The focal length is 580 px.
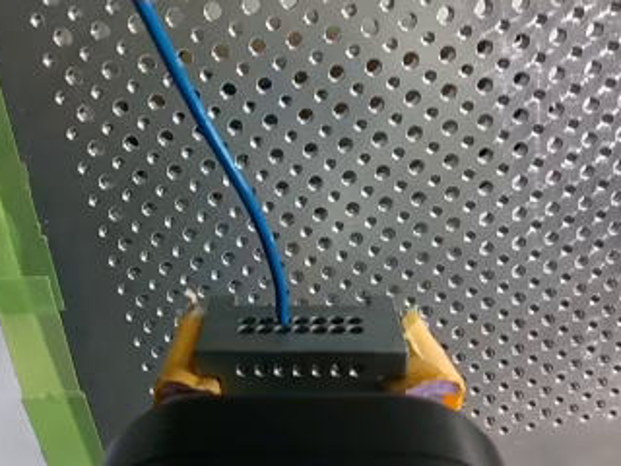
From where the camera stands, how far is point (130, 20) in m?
0.31

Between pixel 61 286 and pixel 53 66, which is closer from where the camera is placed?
pixel 53 66

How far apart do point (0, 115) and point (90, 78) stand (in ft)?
0.18

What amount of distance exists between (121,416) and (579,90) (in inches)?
14.19

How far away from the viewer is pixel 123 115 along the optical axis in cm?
32.4

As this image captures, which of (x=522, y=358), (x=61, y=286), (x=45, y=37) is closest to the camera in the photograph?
(x=45, y=37)

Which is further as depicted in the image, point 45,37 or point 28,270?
point 28,270

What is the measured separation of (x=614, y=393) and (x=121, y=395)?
0.35 m

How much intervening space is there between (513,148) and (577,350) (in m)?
0.16

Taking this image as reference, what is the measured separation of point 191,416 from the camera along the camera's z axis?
0.268 feet

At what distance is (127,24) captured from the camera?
1.003ft

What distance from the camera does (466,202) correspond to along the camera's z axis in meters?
0.36

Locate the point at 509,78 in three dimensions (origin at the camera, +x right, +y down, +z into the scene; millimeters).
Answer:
(110, -85, 331)

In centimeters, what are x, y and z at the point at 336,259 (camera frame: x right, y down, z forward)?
(1.7, 1.7, 36.8)

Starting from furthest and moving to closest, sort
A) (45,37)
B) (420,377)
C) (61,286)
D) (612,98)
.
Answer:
(61,286) → (612,98) → (45,37) → (420,377)

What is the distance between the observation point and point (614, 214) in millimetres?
369

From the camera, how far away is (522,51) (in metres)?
0.33

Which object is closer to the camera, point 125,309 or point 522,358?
point 125,309

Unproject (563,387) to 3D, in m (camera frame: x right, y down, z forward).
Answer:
(0.180, 0.110, 0.420)

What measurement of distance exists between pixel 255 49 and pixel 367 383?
0.786 ft

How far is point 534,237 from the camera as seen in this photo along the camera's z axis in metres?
0.37

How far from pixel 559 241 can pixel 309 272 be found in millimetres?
158

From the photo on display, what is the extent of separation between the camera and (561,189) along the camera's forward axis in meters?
0.36
